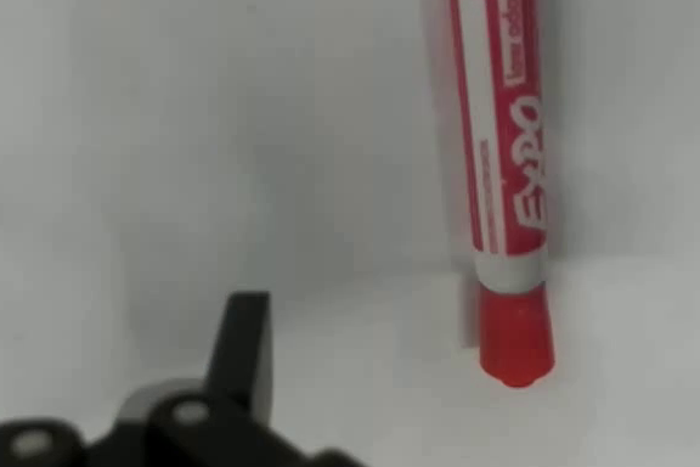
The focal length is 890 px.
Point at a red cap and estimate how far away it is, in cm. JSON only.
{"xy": [514, 315], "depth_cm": 21.7}
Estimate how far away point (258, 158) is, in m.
0.217
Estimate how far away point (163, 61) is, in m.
0.205
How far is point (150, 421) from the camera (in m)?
0.114
